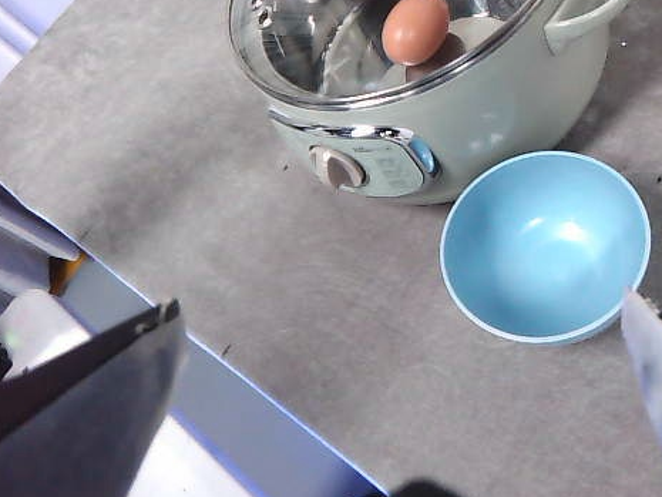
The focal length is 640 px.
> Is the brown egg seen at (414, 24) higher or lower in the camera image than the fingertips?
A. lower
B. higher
B
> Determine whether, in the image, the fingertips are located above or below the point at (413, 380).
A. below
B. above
B
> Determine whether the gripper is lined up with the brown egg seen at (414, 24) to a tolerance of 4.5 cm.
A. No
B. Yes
B
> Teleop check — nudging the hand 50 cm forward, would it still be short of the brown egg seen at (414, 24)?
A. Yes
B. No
B
